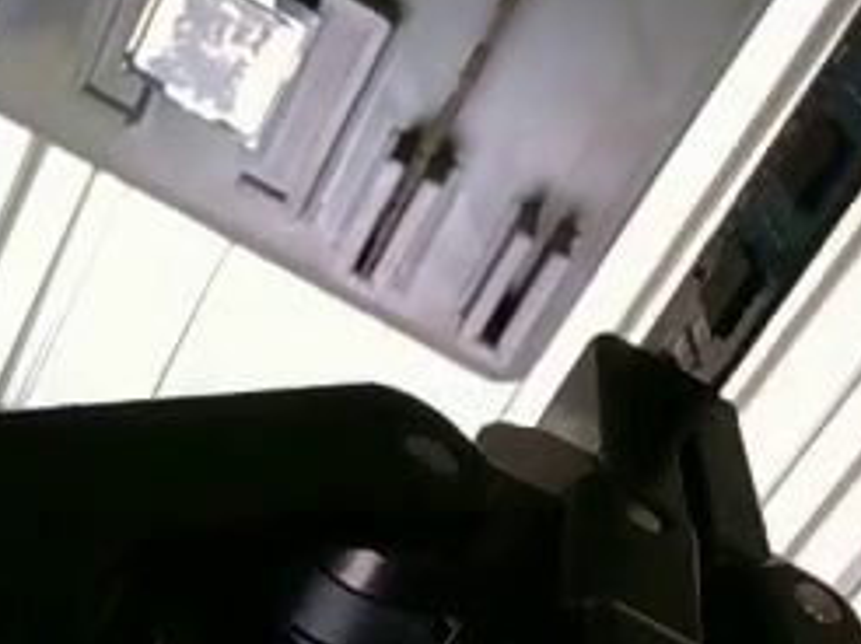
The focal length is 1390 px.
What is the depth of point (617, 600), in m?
0.104
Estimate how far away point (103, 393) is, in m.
0.393
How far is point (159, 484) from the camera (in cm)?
9.2
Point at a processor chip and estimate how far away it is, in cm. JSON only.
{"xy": [222, 43], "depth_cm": 32.8}
